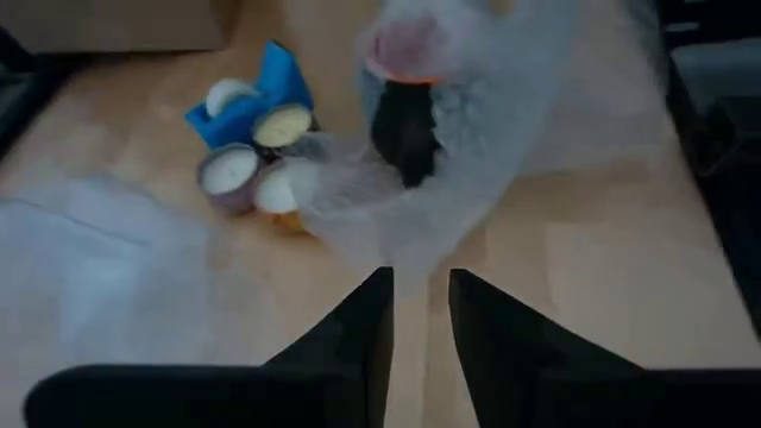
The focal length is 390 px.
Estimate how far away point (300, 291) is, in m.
0.30
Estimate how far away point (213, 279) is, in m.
0.32
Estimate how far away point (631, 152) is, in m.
0.33
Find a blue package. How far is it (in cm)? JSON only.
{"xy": [222, 130], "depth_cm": 35.7}
